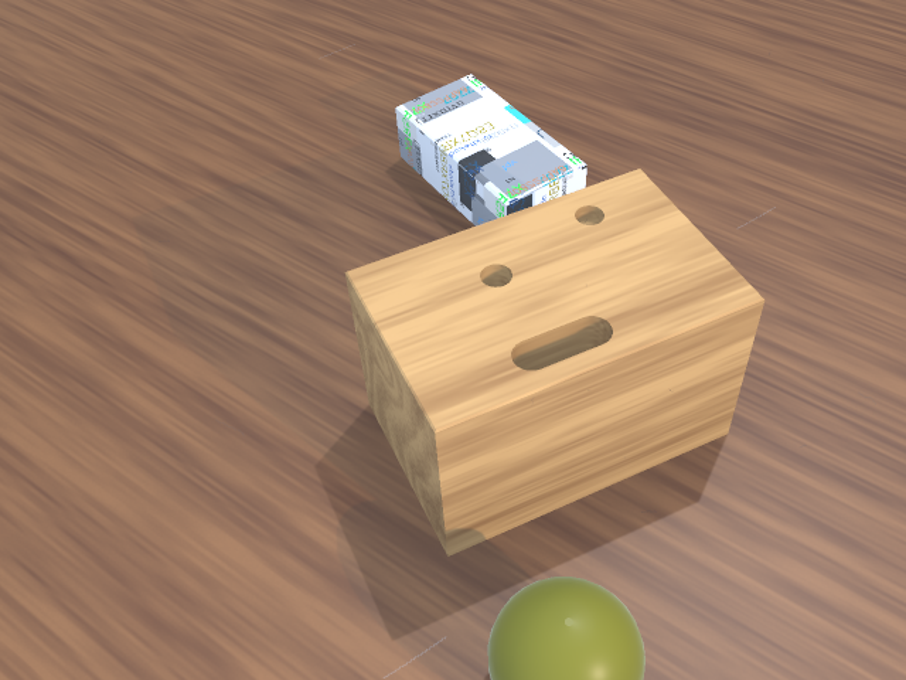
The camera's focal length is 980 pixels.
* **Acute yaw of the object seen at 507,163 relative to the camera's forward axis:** 31 deg
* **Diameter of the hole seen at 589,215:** 0.8 cm
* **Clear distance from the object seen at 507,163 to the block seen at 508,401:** 3.7 cm
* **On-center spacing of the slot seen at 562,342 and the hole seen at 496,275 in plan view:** 2.8 cm
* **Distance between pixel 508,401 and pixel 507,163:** 12.9 cm
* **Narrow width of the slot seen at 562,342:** 1.0 cm
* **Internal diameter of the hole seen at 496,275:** 0.8 cm
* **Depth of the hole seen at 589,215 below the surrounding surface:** 0.4 cm
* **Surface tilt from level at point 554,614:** 11 deg
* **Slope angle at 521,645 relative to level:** 37 deg
